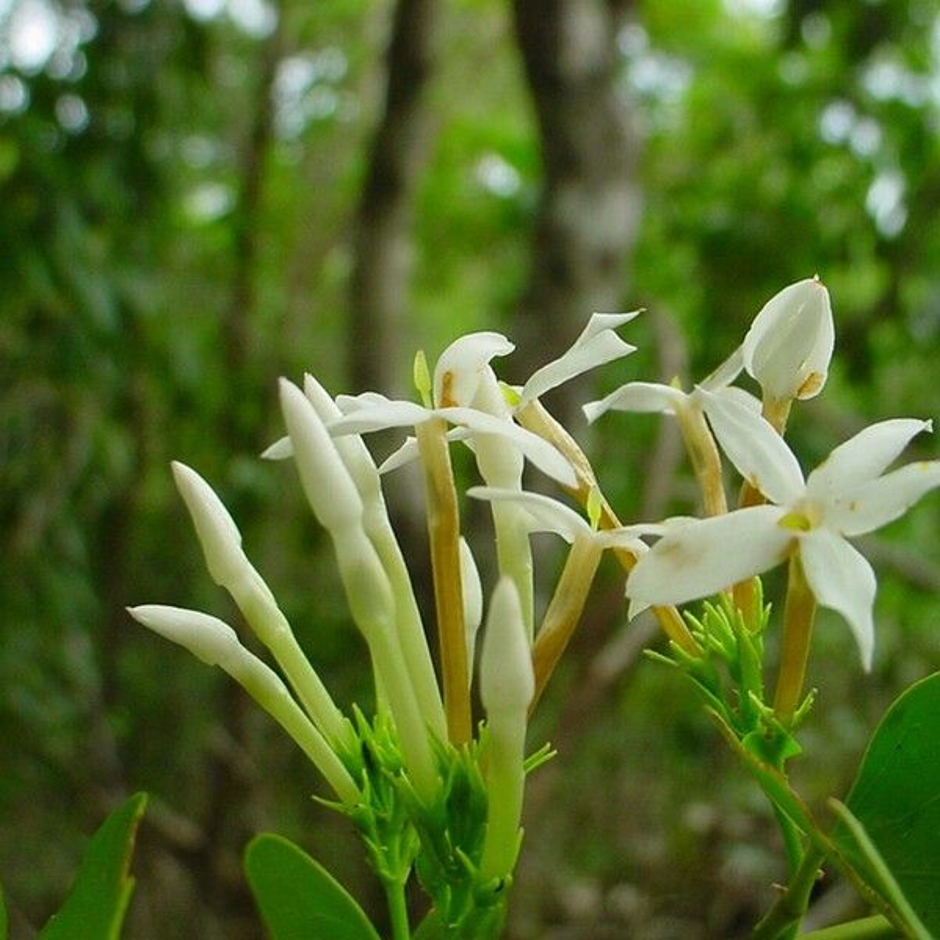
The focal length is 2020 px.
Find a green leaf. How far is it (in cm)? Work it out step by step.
Location: (301, 895)
Edges: (246, 851), (378, 939)
Apparent size = sqrt((378 - 246)^2 + (939 - 851)^2) = 159 px
Real size ≈ 1.1 cm
Distance from the camera = focal length * real size / apparent size = 2020 * 1.1 / 159 = 14.0 cm
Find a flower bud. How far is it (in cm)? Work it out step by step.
Location: (320, 462)
Edges: (284, 379), (345, 525)
Apparent size = sqrt((345 - 284)^2 + (525 - 379)^2) = 158 px
Real size ≈ 1.1 cm
Distance from the camera = focal length * real size / apparent size = 2020 * 1.1 / 158 = 14.1 cm
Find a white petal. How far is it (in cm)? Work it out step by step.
Location: (710, 556)
Edges: (627, 589), (784, 528)
Apparent size = sqrt((784 - 627)^2 + (589 - 528)^2) = 168 px
Real size ≈ 1.1 cm
Distance from the camera = focal length * real size / apparent size = 2020 * 1.1 / 168 = 13.2 cm
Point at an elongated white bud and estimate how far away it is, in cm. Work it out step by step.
Location: (253, 682)
Edges: (143, 605), (359, 795)
Apparent size = sqrt((359 - 143)^2 + (795 - 605)^2) = 288 px
Real size ≈ 2.2 cm
Distance from the camera = focal length * real size / apparent size = 2020 * 2.2 / 288 = 15.4 cm
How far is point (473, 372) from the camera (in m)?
0.15
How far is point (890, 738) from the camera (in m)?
0.14
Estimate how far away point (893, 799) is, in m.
0.14
